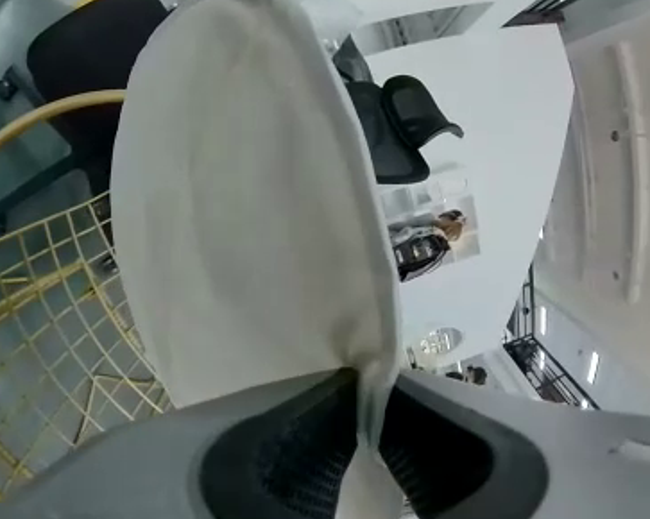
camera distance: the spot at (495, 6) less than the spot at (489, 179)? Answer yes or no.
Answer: yes
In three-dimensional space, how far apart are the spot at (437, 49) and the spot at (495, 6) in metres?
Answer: 0.71
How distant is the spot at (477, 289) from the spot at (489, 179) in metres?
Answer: 1.29
